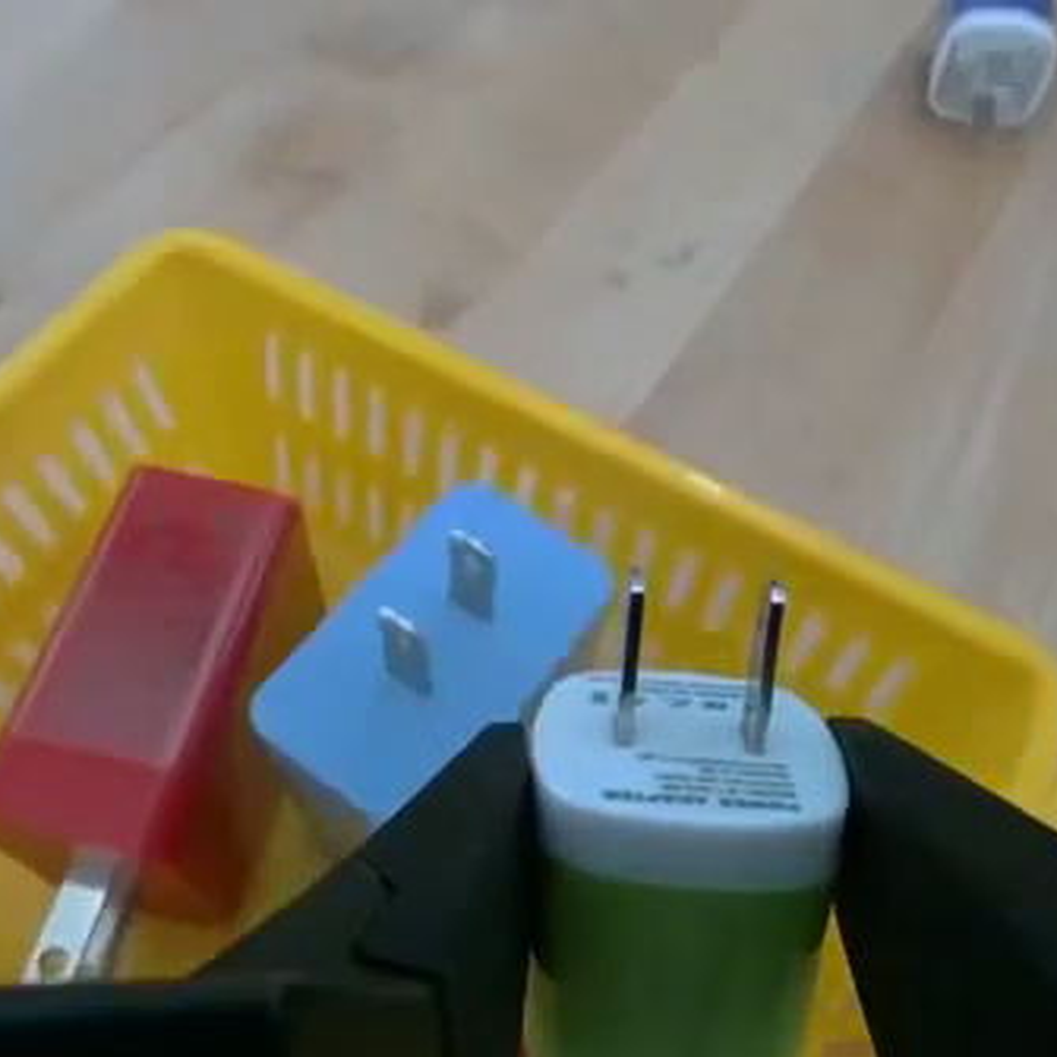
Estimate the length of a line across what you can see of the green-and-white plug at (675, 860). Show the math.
True size ≈ 2.6 cm
Edges: (542, 859), (836, 862)
Size in the image = √((836 − 542)² + (862 − 859)²) = 294 px
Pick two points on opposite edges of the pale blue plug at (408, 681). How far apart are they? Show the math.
True size ≈ 4.7 cm
Edges: (306, 791), (554, 526)
Size in the image = √((554 − 306)² + (791 − 526)²) = 363 px
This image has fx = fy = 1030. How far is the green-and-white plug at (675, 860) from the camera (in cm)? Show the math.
Depth = focal length × true size / size in the image = 1030 × 2.6 / 294 = 9.1 cm
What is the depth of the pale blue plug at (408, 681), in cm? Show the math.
Depth = focal length × true size / size in the image = 1030 × 4.7 / 363 = 13.3 cm
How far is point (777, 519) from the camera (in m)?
0.145
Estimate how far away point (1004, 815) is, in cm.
8.1
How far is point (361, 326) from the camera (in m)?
0.156
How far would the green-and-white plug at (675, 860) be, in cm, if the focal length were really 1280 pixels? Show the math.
Depth = focal length × true size / size in the image = 1280 × 2.6 / 294 = 11.3 cm
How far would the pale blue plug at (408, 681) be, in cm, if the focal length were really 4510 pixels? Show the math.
Depth = focal length × true size / size in the image = 4510 × 4.7 / 363 = 58.4 cm
